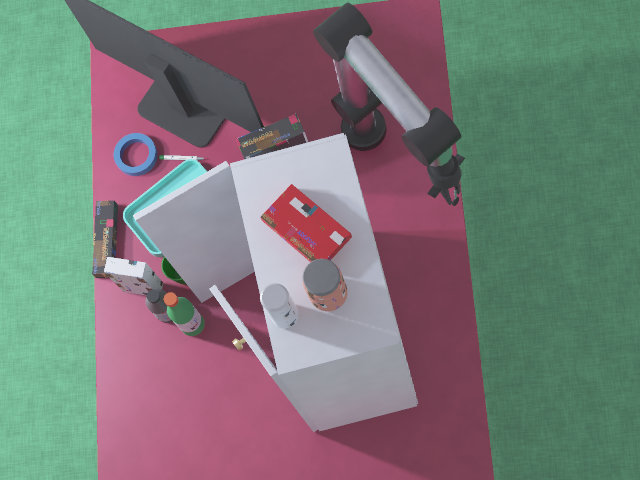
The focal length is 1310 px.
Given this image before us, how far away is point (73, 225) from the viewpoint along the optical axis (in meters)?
4.229

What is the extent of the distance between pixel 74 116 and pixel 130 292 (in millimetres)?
1316

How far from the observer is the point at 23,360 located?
4108 millimetres

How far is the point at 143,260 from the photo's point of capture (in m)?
3.231

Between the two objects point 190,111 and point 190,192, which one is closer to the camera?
point 190,192

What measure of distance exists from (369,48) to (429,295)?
26.80 inches

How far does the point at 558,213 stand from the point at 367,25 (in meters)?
1.511

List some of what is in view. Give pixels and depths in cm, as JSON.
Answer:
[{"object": "bottle", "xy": [184, 314], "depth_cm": 301.0}, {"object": "can", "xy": [279, 305], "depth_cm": 236.0}]

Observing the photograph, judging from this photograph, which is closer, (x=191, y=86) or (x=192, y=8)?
(x=191, y=86)

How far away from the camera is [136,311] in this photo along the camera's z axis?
125.68 inches

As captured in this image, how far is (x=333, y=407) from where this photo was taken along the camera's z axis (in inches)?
111.72

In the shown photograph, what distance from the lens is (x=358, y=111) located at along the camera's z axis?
305.7 centimetres

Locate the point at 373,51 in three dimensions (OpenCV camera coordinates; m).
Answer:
(0.111, -0.391, 2.715)

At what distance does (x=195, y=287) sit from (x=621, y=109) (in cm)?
170.6

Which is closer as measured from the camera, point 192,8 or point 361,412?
point 361,412

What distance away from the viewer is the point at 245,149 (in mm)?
3058

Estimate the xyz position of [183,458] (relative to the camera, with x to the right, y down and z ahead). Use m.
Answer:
(-0.320, 0.512, 3.065)

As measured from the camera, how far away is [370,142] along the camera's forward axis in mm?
3215
